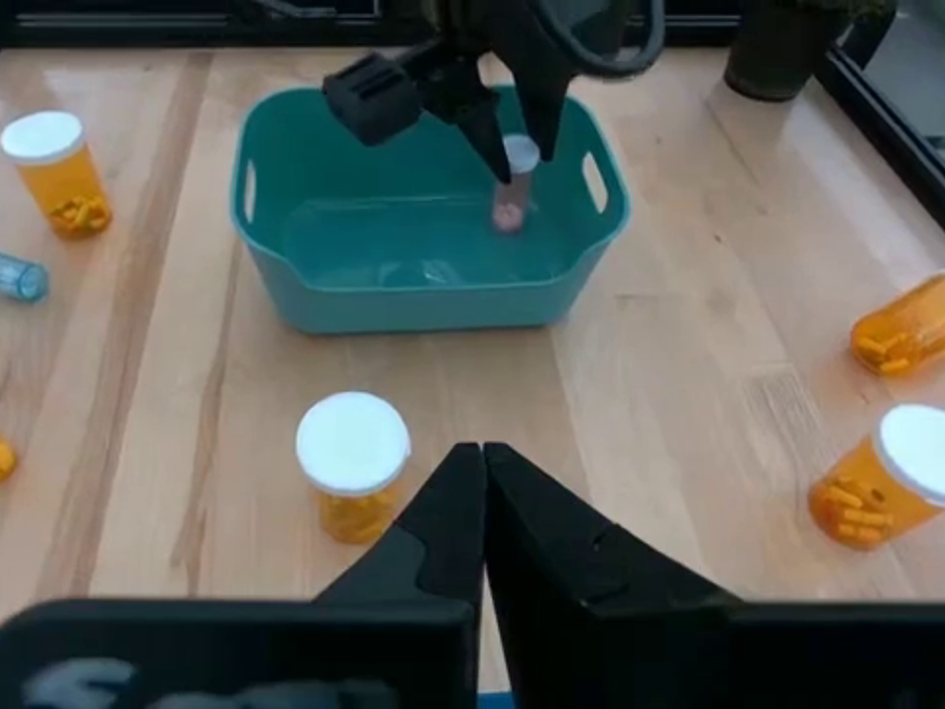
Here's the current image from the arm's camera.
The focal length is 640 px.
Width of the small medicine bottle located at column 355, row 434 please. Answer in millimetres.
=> The span of the small medicine bottle located at column 355, row 434 from edge to edge is 39mm.
